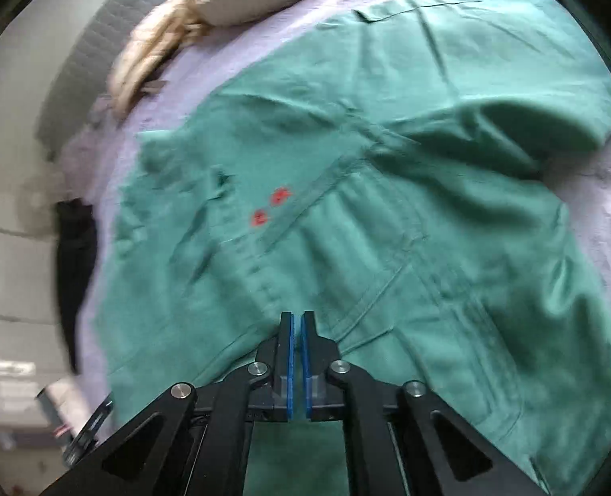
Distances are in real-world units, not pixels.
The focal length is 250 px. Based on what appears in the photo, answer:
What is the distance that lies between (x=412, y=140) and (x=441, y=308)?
0.090m

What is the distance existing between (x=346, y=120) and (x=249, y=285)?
0.388 feet

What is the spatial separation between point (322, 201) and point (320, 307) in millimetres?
57

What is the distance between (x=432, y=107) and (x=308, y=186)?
9.4cm

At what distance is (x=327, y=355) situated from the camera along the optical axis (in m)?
0.085

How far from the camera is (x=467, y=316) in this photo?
0.094 metres

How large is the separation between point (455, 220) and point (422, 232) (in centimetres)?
1.9

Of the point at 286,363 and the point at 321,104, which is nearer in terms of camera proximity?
the point at 286,363

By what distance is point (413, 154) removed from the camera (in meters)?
0.119

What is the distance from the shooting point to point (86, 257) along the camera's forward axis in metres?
0.328

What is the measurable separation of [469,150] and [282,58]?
184 millimetres

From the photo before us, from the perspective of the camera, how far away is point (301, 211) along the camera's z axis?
13.9cm

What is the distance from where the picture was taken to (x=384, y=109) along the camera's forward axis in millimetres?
131

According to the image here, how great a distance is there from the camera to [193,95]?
25.5 centimetres

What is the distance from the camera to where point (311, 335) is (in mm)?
96

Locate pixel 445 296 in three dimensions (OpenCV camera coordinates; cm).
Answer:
(6.5, 2.2, 10.0)

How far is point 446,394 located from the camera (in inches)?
3.31

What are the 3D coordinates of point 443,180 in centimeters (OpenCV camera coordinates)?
(7.1, -3.6, 11.0)

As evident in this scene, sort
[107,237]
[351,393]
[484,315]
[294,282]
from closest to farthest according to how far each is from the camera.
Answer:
[351,393], [484,315], [294,282], [107,237]

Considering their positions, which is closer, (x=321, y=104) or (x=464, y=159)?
(x=464, y=159)

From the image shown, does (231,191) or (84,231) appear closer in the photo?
(231,191)

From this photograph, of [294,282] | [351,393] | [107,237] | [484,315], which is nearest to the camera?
[351,393]

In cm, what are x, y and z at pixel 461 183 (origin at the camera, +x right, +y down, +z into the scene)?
(8.0, -3.4, 10.6)
